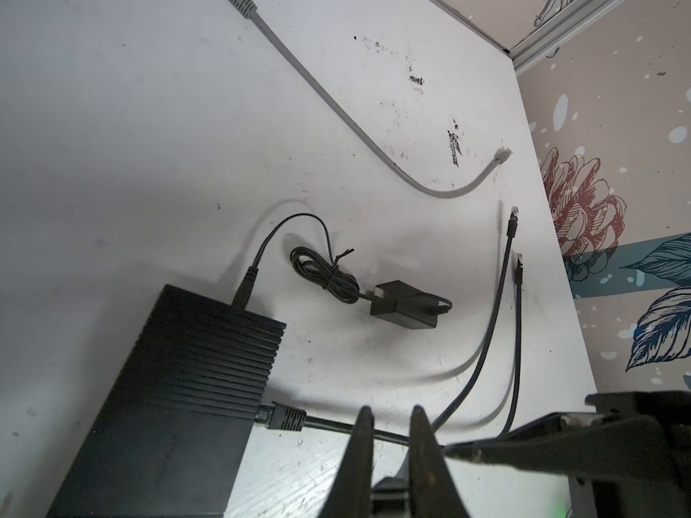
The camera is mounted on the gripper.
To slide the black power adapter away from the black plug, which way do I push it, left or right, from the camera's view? right
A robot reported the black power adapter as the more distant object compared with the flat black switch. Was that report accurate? yes
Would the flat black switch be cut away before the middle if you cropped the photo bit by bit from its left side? yes
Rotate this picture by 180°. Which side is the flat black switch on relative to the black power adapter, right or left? right
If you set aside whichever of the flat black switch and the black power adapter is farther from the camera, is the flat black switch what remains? yes
